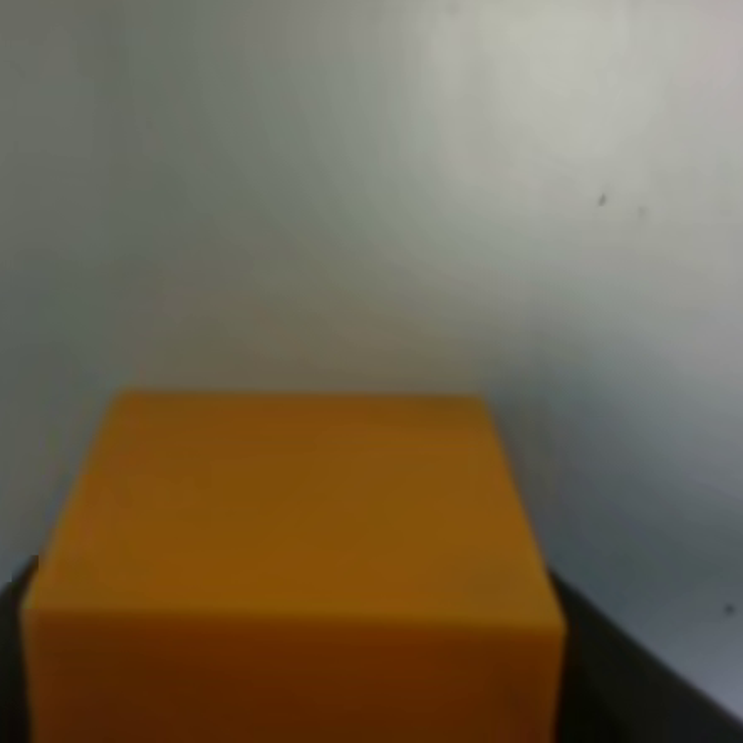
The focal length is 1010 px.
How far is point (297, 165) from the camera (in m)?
0.100
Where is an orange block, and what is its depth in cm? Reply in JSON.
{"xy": [290, 561], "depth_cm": 7.9}
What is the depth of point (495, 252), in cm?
10.2
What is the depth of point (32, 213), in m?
0.104
